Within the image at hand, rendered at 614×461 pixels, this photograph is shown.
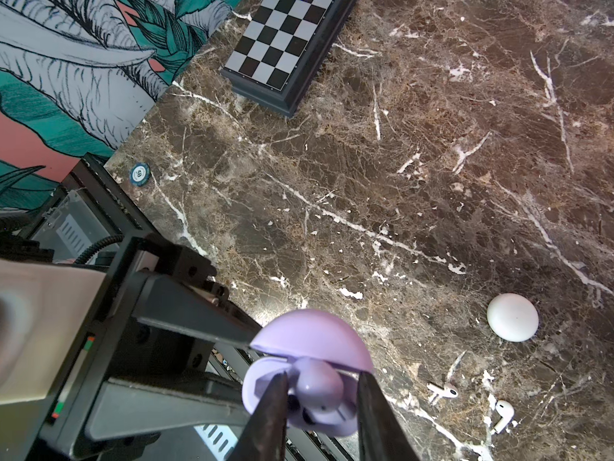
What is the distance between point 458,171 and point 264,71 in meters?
0.312

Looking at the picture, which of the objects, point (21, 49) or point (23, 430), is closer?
point (23, 430)

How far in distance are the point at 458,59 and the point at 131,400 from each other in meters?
0.492

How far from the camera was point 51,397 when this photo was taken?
11.2 cm

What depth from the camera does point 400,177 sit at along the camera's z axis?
356 mm

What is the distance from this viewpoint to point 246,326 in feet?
0.402

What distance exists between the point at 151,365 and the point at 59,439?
36 millimetres

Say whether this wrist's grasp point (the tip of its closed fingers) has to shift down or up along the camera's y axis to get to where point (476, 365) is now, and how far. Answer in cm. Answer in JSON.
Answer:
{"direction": "down", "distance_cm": 9.6}

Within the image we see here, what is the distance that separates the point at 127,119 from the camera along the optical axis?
52.1 centimetres

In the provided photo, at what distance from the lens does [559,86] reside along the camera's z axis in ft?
1.081

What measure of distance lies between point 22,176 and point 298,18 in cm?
51.3

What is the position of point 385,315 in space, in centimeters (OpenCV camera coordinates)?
(10.2, 10.3, 32.6)

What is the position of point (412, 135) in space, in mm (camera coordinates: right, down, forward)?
(152, -126, 364)

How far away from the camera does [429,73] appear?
376 millimetres

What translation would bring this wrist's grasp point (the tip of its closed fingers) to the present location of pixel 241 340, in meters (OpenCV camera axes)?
(-0.035, -0.006, 0.024)

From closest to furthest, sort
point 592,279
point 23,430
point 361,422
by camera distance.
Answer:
point 361,422 < point 23,430 < point 592,279

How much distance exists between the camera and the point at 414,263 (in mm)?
330

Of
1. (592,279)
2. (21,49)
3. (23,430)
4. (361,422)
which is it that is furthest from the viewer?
(21,49)

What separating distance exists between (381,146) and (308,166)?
10.9 cm

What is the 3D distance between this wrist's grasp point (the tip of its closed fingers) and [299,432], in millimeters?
296

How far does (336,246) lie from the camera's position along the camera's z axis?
0.359 meters

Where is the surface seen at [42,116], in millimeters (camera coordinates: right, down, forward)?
(-411, -165, 428)

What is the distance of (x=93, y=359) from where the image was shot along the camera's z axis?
114mm

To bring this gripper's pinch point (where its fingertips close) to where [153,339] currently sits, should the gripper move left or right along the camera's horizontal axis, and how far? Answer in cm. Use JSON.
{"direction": "left", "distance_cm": 8.1}

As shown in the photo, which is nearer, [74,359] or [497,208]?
[74,359]

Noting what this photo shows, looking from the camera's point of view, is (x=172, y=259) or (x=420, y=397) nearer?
(x=172, y=259)

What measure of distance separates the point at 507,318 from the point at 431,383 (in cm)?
11.1
